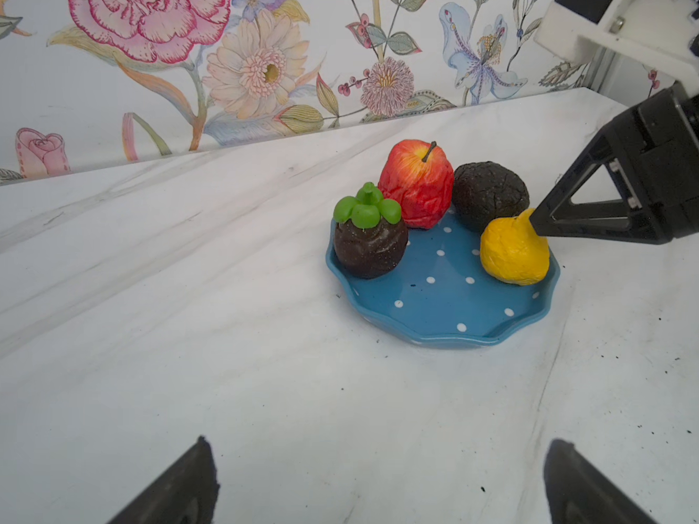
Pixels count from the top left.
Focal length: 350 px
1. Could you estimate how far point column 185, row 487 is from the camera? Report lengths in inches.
approx. 3.3 inches
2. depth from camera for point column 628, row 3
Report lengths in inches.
approx. 6.7 inches
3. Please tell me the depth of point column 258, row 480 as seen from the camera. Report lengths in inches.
approx. 8.0 inches
